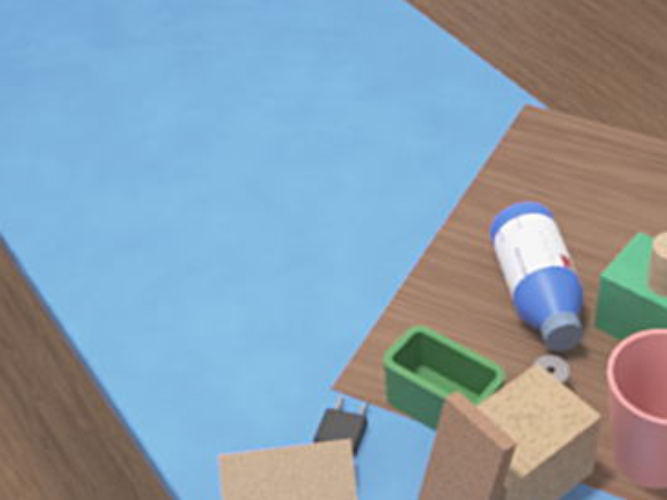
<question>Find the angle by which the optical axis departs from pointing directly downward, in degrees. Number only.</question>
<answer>46</answer>
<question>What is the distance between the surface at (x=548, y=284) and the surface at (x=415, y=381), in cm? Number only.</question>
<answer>13.6</answer>
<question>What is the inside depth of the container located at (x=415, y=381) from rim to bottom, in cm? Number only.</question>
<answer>3.9</answer>
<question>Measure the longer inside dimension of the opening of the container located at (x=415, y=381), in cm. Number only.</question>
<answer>7.3</answer>
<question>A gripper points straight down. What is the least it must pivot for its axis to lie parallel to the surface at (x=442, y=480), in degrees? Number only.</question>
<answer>17</answer>
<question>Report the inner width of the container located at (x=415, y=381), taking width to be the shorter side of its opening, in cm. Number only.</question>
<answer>3.6</answer>
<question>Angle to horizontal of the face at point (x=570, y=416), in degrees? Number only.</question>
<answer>0</answer>
